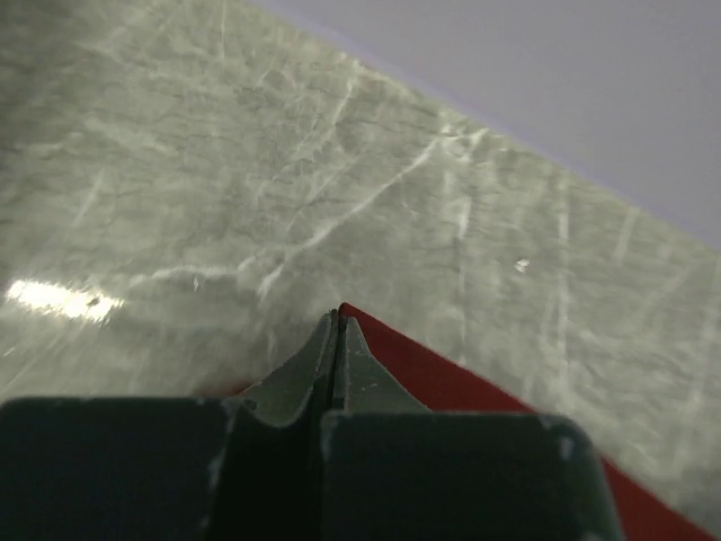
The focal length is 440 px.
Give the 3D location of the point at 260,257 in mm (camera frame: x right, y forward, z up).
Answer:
(-54, 243, 9)

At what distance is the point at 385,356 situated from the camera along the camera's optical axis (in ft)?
0.849

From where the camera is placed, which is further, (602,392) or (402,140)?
(602,392)

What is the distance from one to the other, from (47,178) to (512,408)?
1.002ft

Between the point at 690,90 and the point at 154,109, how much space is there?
0.995ft

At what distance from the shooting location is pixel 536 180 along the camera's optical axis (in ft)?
1.118

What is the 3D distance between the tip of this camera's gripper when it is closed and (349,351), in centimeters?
4.2

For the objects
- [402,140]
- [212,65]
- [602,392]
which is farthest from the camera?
[602,392]

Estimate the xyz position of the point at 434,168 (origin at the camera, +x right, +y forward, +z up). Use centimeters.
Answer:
(5.1, 29.9, 7.1)

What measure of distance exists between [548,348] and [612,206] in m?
0.146

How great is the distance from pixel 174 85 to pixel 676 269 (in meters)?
0.447

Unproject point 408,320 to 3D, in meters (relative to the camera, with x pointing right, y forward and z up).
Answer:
(0.031, 0.279, -0.030)

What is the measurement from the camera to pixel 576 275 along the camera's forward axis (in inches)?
13.81

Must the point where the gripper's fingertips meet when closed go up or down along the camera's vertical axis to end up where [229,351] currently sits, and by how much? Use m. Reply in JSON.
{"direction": "down", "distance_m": 0.023}

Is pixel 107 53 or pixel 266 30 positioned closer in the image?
pixel 107 53

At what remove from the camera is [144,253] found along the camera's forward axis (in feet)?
0.714

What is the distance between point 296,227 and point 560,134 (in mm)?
212

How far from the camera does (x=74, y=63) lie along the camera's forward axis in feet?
0.696

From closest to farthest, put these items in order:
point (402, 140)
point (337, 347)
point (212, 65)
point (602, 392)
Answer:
point (337, 347)
point (212, 65)
point (402, 140)
point (602, 392)

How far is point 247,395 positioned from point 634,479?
400 mm

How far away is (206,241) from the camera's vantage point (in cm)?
23.1

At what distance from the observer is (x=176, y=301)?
0.222 meters

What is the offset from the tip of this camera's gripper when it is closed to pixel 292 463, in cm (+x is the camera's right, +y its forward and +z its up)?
(-0.2, -9.9, -0.4)

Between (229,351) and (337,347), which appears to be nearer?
(337,347)

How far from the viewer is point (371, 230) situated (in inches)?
10.79

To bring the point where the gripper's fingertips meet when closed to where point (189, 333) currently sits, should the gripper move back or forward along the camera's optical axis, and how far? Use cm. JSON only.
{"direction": "forward", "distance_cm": 7.4}

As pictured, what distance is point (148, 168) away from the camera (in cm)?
22.2
